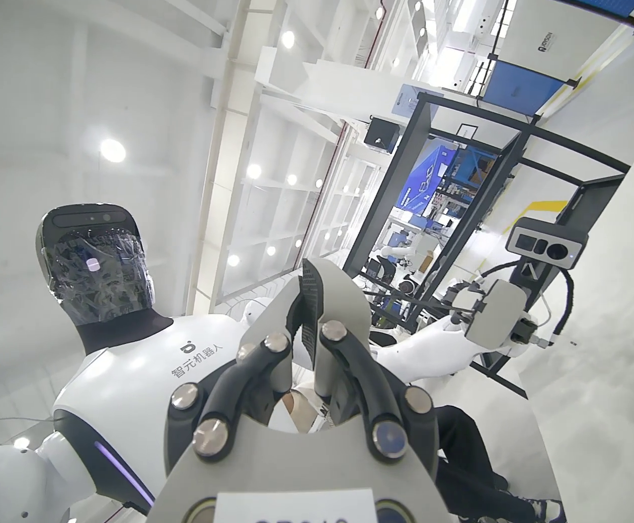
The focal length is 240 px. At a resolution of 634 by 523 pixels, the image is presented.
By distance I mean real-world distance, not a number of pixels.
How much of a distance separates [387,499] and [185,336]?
0.386 m

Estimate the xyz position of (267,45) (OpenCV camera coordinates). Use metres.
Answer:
(-0.565, -2.418, 2.589)

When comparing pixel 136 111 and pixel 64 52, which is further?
pixel 136 111

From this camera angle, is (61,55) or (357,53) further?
(357,53)

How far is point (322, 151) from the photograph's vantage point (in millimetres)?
4627

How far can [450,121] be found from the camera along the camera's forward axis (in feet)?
11.267

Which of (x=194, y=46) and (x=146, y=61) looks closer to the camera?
(x=146, y=61)

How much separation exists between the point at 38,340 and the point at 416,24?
275.45 inches

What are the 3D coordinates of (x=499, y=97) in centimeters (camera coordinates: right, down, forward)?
(250.9, -224.1, 322.7)

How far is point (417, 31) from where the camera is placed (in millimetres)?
4132

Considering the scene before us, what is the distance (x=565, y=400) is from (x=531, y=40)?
13.067 ft

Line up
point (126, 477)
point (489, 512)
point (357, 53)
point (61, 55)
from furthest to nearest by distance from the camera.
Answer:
1. point (357, 53)
2. point (61, 55)
3. point (489, 512)
4. point (126, 477)

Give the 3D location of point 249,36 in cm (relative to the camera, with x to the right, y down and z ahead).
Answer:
(-76.1, -251.6, 256.3)

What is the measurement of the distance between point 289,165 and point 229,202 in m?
1.382

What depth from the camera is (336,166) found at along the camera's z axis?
4.591 meters

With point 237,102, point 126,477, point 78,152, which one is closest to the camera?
point 126,477

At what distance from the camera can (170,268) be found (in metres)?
3.295

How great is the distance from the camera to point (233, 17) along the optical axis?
2489mm

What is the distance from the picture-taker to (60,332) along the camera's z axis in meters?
2.313

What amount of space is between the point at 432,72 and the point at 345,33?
67.58 inches

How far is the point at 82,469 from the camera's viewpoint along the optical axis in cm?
24.7

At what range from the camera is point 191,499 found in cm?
4.8

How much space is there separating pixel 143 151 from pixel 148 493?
3015 mm
